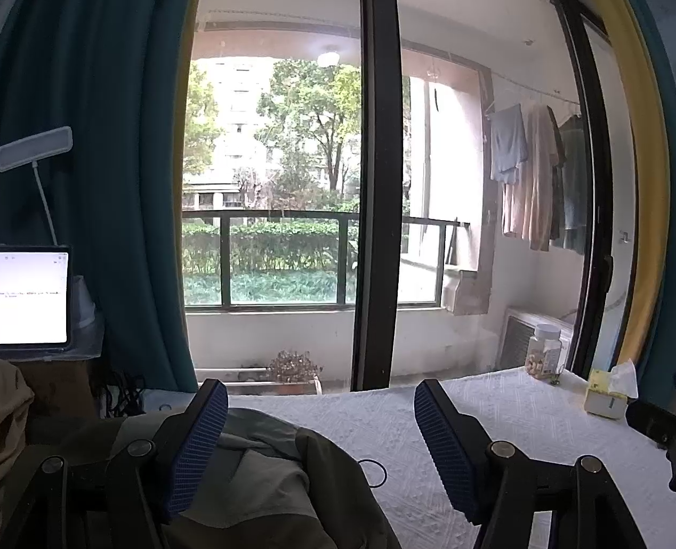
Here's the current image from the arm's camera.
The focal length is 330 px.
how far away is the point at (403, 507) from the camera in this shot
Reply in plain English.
It's 298mm away.
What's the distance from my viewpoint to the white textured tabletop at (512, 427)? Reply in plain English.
The white textured tabletop at (512, 427) sits about 437mm away.
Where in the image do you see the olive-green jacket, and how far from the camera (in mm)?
(267, 523), 199mm
